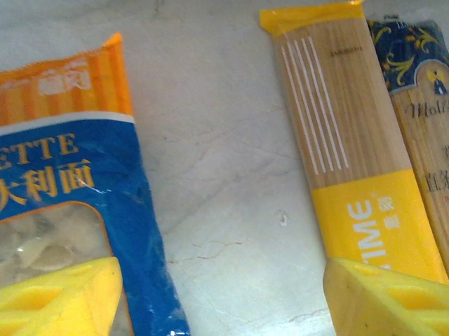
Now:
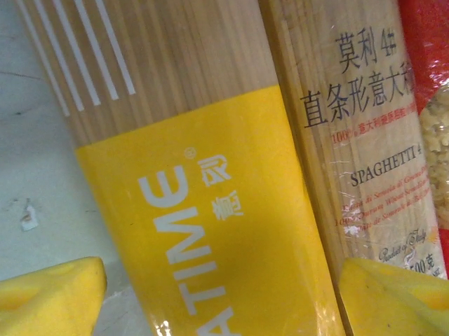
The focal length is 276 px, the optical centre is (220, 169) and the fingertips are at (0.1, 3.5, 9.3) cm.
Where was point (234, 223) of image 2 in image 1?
[395, 231]
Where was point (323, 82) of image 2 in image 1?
[436, 169]
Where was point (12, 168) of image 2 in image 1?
[280, 196]
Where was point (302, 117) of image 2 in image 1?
[425, 186]
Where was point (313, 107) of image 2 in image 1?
[431, 181]
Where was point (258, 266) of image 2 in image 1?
[408, 255]
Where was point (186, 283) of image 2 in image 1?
[368, 260]
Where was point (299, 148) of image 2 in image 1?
[423, 202]
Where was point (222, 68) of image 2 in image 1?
[386, 160]
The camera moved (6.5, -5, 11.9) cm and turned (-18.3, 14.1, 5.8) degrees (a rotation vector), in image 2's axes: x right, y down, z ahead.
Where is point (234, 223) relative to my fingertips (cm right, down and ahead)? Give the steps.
In image 1: (395, 231)
Lens distortion: small
With the camera's turn undone = (395, 231) rotated by (18.3, -14.1, -5.8) degrees = (310, 127)
Disparity in y = 127 - 223 = -96 px
Pixels from centre = 127 - 169 = -42 px
Depth = (focal length · move down - pixels from centre · move ahead) / disparity = (276 · (-5) - (-42) · 11.9) / (-96) = (-1380 - (-499.8)) / (-96) = -880.2 / (-96) = 9.2 cm
Right of the camera = (x - centre x) · depth / focal length = (234 - 220) · 9.2 / 276 = 0.5 cm
Down from the camera = (y - centre y) · depth / focal length = (223 - 169) · 9.2 / 276 = 1.8 cm
From the fingertips = (right, down, depth) - fingertips = (0.5, 1.8, 9.2) - (0.1, 3.5, 9.3) = (0.4, -1.7, -0.1) cm
Between the fingers? maybe
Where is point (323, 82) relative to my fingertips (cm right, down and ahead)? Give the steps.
In image 1: (436, 169)
Lens distortion: small, but the shift is too small to rely on once the turn is undone
Depth ≈ 10.8 cm
Right of the camera = (x - centre x) · depth / focal length = (323 - 220) · 10.8 / 276 = 4.0 cm
Down from the camera = (y - centre y) · depth / focal length = (82 - 169) · 10.8 / 276 = -3.4 cm
From the fingertips = (right, down, depth) - fingertips = (4.0, -3.4, 10.8) - (0.1, 3.5, 9.3) = (3.9, -6.9, 1.5) cm
Between the fingers? no
